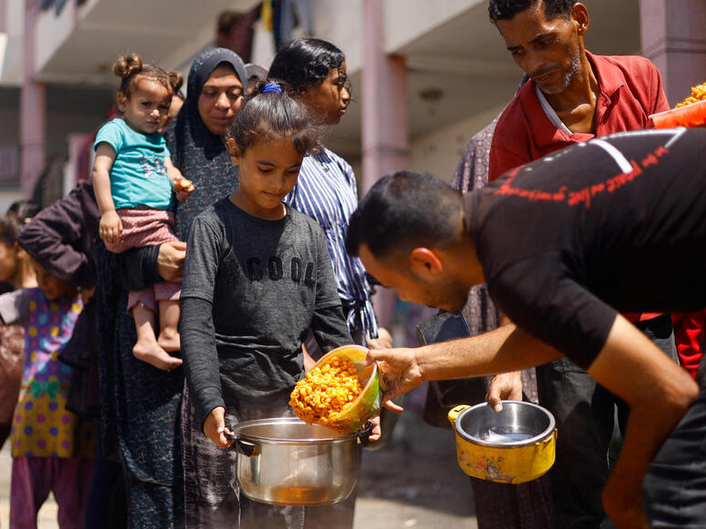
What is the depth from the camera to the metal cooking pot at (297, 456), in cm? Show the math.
Opposite edges: (235, 461), (359, 461)
True size across the view: about 33.4 cm
Apparent size = 359 - 235 = 124 px
Focal length: about 900 px
Distance = focal length * true size / apparent size = 900 * 33.4 / 124 = 242.4 cm
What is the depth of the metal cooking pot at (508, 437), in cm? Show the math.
Opposite edges: (455, 442), (555, 442)
True size across the view: about 28.9 cm
Apparent size = 555 - 455 = 100 px
Distance = focal length * true size / apparent size = 900 * 28.9 / 100 = 260.1 cm
